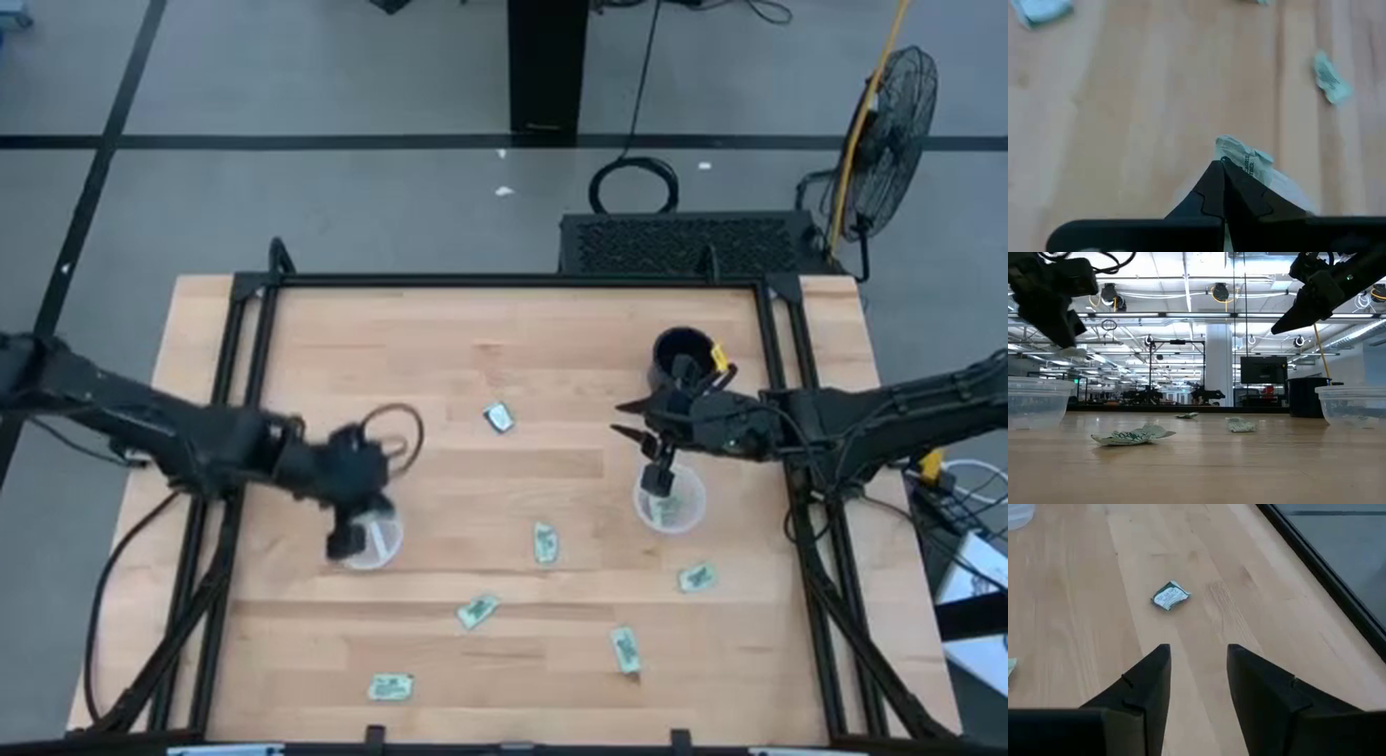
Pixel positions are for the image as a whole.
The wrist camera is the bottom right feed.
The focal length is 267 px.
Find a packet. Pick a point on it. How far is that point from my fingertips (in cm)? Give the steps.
Where the fingertips would meet: pixel (1199, 653), depth ≈ 10.9 cm
Packet: pixel (1170, 596), depth ≈ 33.9 cm
Ahead = object depth − fingertip depth = 33.9 − 10.9 = 23.0 cm
Right of the fingertips ≈ -1.3 cm
Down from the fingertips ≈ -3.3 cm
Total distance = √(ahead² + right² + down²) = √(23.0² + (-1.3)² + (-3.3)²) = 23.3 cm
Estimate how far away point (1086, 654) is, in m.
0.28
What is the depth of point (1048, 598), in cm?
31.0
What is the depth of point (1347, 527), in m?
2.36
